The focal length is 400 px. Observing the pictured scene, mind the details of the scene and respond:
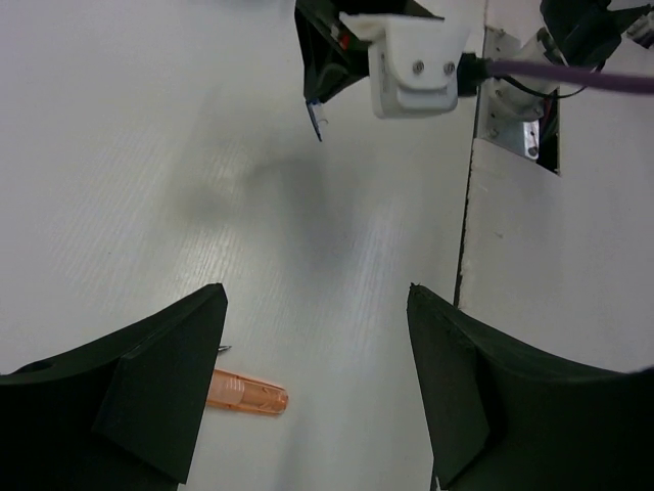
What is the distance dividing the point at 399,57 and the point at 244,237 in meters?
0.213

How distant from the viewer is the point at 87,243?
0.317 metres

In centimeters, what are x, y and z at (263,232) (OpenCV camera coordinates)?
(-6.2, -1.2, 36.6)

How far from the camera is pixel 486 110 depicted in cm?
50.6

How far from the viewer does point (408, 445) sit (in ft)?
1.125

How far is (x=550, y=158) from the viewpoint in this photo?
1.715 ft

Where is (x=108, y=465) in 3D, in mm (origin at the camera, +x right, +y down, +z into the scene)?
(-42, 42, 75)

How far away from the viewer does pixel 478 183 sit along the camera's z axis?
464 millimetres

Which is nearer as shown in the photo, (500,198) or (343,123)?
(343,123)

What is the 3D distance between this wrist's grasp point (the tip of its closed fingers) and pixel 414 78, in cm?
12.5

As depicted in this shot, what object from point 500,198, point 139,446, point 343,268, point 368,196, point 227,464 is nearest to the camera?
point 139,446

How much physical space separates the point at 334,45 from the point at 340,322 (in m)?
0.224

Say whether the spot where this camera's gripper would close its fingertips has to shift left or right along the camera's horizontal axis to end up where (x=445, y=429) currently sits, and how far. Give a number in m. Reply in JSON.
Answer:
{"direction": "right", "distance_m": 0.037}

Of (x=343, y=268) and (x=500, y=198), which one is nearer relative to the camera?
(x=343, y=268)

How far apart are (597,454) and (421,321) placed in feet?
0.257

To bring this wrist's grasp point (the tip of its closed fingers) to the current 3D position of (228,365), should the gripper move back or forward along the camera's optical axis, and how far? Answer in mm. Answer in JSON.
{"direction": "forward", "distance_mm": 170}

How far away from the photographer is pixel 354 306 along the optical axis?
369mm

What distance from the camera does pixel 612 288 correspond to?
18.76 inches

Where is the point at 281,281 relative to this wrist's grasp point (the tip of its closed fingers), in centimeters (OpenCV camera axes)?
(-3.7, 1.3, 20.7)

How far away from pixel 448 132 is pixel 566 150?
185mm

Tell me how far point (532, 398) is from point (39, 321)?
1.104 feet

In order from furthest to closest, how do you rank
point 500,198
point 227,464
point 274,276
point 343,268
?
point 500,198 → point 343,268 → point 274,276 → point 227,464

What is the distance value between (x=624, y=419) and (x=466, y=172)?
453mm

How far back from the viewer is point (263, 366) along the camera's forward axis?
32.8cm

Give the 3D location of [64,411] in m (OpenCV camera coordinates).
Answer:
(-0.042, 0.026, 0.062)

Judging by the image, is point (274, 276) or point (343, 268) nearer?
point (274, 276)

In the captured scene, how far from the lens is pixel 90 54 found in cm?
37.0
